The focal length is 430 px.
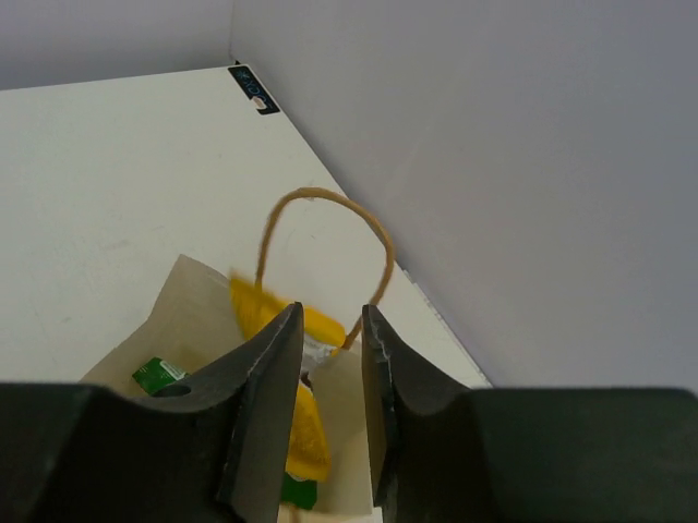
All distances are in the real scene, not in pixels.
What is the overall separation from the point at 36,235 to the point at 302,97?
1.211 ft

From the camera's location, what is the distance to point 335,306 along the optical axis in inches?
19.22

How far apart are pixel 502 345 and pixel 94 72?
649 mm

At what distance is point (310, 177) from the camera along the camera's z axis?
0.585 metres

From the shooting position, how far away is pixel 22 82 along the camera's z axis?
548mm

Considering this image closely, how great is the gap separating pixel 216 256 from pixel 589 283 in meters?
0.373

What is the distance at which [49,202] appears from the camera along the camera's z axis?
17.55 inches

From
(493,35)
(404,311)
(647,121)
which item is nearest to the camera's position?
(647,121)

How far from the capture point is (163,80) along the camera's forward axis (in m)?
0.597

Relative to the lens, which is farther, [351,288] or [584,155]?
[351,288]

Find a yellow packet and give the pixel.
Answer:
[309,430]

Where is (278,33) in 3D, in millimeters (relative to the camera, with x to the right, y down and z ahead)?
(-98, -326, 588)

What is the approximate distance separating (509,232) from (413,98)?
172 millimetres

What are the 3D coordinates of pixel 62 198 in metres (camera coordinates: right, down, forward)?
(-0.307, -0.074, 0.453)

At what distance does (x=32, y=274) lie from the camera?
0.402 metres

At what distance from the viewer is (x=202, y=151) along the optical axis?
0.549 metres

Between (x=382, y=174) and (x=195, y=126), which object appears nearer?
(x=382, y=174)

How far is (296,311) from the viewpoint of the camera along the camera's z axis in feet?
0.442

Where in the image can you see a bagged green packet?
[161,375]
